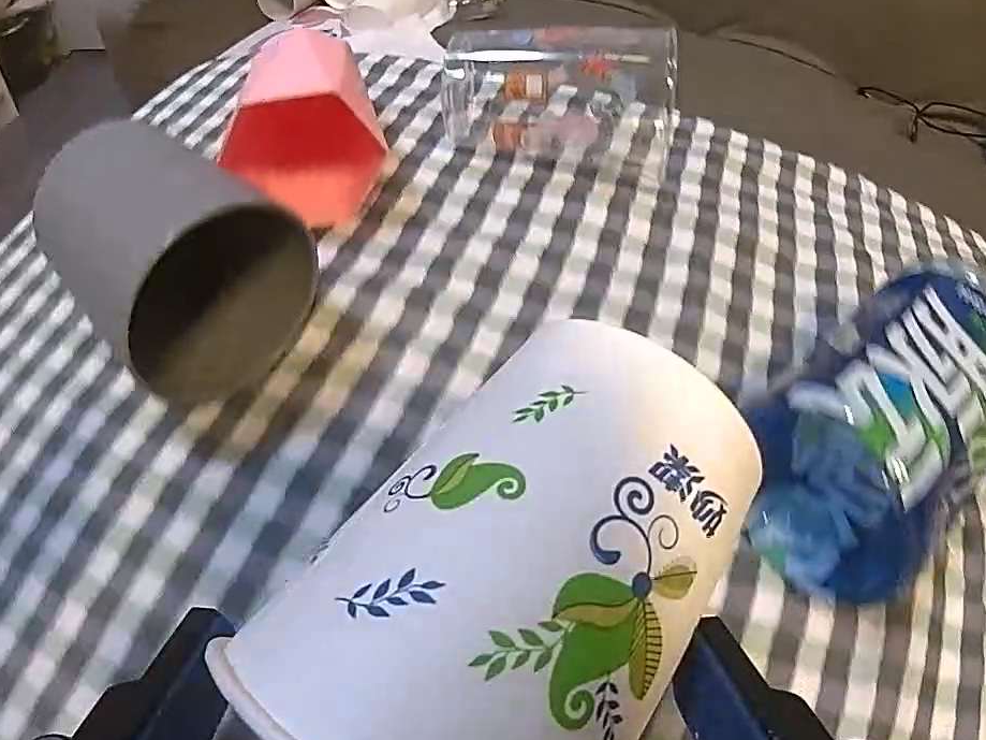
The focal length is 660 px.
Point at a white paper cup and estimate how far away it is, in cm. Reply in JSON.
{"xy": [471, 658], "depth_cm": 7.7}
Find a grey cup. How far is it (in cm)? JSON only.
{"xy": [191, 275], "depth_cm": 22.4}
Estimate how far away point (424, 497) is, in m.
0.09
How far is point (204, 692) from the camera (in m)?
0.09
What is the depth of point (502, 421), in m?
0.10
